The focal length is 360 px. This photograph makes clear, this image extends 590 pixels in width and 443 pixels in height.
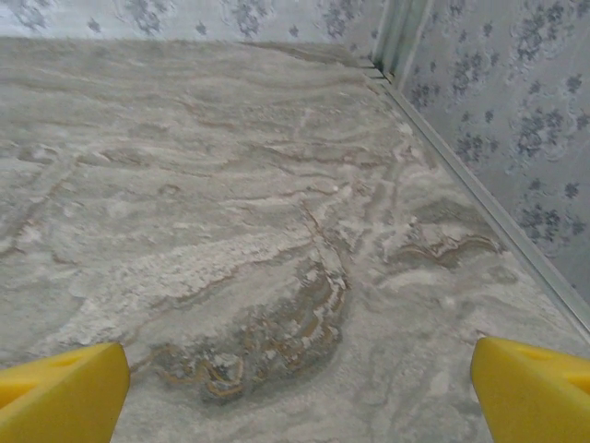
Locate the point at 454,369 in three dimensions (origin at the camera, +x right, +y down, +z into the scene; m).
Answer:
(0.085, 0.080, 0.193)

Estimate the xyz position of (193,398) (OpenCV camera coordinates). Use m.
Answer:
(-0.048, 0.083, 0.168)

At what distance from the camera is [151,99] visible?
0.336 m

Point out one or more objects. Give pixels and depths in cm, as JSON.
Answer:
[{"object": "aluminium rail", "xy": [479, 198], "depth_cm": 32.0}]

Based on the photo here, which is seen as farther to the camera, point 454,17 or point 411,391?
point 454,17

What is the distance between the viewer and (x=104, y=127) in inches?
11.74

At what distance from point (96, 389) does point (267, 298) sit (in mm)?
132

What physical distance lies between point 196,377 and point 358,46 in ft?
1.558

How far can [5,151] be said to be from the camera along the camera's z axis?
264 mm

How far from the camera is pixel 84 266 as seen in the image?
20.8cm

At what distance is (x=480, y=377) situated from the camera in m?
0.093

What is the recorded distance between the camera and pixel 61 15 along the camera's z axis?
0.383 m

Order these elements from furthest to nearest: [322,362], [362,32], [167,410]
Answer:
1. [362,32]
2. [322,362]
3. [167,410]

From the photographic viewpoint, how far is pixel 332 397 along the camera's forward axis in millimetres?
176

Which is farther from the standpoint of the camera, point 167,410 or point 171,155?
point 171,155

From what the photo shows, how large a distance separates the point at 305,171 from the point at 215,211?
0.084 metres

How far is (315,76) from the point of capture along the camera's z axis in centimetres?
41.1

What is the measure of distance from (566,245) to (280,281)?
0.860 ft
